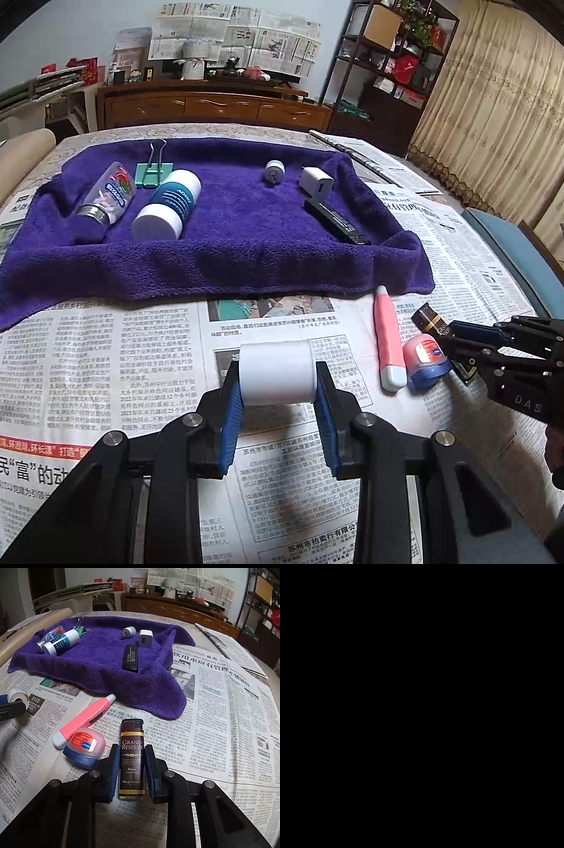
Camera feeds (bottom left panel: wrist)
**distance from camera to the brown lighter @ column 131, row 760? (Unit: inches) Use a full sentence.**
The distance from the camera to the brown lighter @ column 131, row 760 is 4.1 inches.

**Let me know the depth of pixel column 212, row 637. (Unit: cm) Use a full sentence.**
From where the picture was taken, pixel column 212, row 637 is about 31.9 centimeters away.

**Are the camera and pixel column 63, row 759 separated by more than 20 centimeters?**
nope

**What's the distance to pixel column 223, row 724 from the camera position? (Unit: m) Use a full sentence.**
The camera is separated from pixel column 223, row 724 by 0.149 meters.

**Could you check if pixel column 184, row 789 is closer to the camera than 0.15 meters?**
yep

